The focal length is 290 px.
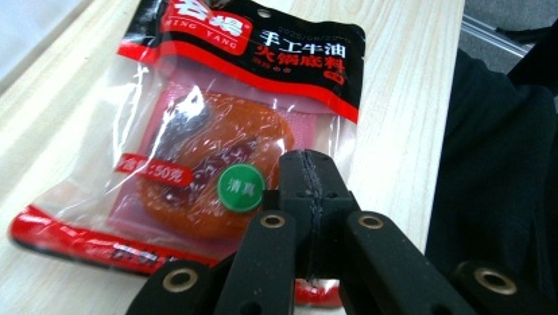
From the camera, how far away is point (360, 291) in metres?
0.068

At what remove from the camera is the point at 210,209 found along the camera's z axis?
11.3cm

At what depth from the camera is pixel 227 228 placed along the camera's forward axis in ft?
0.321

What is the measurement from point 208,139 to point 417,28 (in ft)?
0.494

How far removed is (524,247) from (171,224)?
205 millimetres

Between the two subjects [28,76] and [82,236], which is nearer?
[82,236]

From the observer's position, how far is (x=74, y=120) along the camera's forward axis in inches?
5.12

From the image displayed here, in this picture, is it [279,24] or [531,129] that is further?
[531,129]

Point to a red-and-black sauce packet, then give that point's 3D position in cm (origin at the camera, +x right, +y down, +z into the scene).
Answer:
[213,128], at (-2.8, -1.2, 12.4)

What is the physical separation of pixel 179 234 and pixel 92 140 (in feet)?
0.197

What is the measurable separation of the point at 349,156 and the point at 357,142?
10 mm

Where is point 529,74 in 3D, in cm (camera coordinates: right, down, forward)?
(24.0, -8.0, 27.9)

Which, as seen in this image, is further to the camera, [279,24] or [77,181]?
[279,24]

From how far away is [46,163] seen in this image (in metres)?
0.122

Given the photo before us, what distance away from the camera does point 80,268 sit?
111 millimetres

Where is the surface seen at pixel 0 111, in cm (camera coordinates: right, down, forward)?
(-12.2, -2.0, 12.6)

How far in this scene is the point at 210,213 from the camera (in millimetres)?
111

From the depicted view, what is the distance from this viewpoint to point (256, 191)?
102 mm
